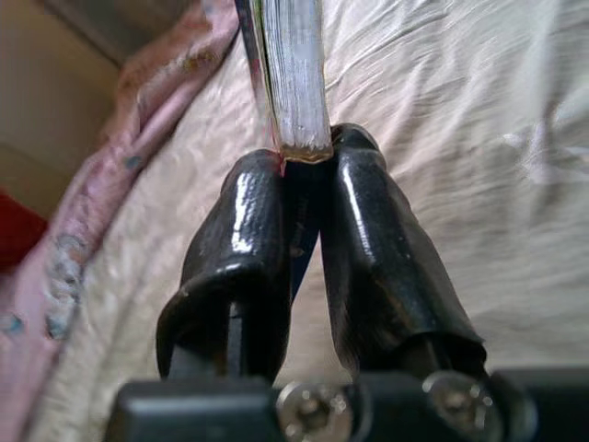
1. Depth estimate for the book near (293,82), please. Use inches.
3.1 in
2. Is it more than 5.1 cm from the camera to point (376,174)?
yes
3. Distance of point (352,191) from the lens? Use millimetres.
70 mm
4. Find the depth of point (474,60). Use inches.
14.0 in
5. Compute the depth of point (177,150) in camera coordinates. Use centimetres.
83.2 cm
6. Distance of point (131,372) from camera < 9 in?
no
